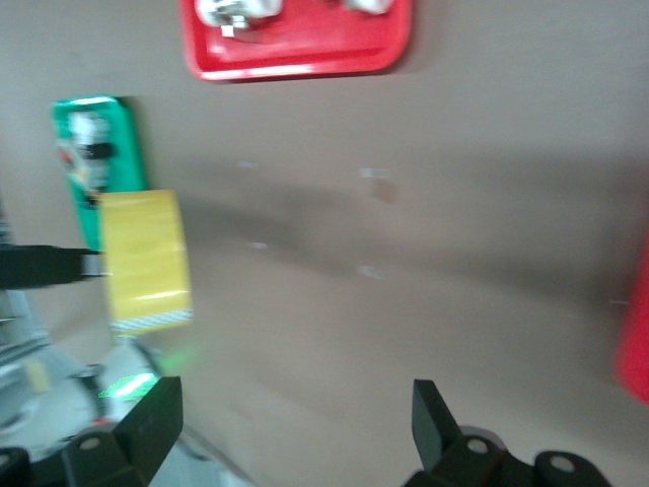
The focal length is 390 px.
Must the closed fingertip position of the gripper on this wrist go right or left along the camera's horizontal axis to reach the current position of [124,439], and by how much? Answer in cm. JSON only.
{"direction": "left", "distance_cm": 4.8}

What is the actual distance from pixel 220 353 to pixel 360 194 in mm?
483

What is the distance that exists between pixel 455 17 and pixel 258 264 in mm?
437

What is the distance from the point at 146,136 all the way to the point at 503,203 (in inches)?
24.27

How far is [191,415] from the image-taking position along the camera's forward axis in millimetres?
952

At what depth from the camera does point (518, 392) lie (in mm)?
455

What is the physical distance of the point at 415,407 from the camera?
0.14m

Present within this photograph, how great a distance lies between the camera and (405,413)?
563 mm

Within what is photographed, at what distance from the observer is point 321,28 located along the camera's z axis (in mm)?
451

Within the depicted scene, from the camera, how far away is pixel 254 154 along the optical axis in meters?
0.57

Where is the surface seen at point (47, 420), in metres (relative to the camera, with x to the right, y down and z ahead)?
(-0.581, 0.364, 0.807)

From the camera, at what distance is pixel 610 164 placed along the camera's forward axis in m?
0.34

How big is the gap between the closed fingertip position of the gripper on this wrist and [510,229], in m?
0.32

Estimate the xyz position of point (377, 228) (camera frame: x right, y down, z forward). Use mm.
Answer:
(64, -21, 496)

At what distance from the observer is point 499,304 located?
43.7cm

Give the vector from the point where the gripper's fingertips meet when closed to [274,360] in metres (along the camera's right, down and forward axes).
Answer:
(-0.083, 0.145, 0.533)

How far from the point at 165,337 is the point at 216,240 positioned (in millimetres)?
355

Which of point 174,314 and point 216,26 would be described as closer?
point 174,314

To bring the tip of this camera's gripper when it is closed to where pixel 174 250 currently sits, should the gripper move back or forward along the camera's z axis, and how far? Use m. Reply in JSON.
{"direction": "forward", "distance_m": 0.222}

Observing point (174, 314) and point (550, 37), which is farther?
point (174, 314)

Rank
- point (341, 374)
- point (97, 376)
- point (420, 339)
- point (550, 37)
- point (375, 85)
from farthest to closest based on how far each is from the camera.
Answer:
1. point (97, 376)
2. point (341, 374)
3. point (420, 339)
4. point (375, 85)
5. point (550, 37)

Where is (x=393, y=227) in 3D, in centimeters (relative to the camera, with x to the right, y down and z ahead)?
(8.2, -2.1, 48.2)

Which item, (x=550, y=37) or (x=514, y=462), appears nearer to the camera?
(x=514, y=462)

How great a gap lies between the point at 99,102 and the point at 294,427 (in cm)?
69.8

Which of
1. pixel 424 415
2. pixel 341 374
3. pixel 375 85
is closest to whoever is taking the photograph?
pixel 424 415

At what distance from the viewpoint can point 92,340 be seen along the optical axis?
1.17 m

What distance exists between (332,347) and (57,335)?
3.973ft
